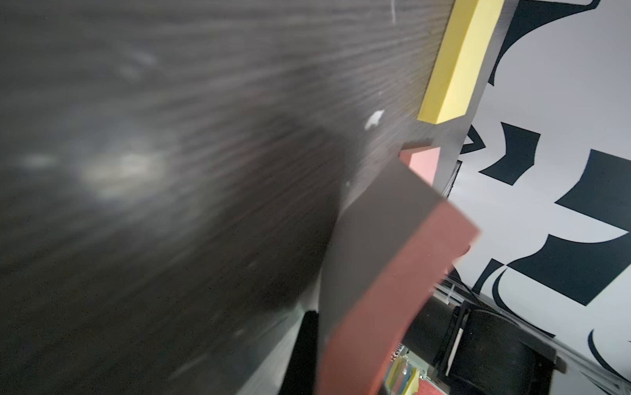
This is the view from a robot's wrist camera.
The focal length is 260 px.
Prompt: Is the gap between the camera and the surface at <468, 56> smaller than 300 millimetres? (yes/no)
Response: Yes.

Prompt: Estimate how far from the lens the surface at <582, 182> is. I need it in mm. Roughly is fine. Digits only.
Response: 417

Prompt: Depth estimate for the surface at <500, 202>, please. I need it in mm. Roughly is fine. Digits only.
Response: 512

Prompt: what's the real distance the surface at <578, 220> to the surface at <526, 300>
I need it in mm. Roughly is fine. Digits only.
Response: 206

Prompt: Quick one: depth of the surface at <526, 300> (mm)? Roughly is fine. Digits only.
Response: 562

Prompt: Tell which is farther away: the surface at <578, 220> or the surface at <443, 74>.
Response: surface at <578, 220>

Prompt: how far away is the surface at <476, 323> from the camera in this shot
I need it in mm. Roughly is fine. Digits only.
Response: 263

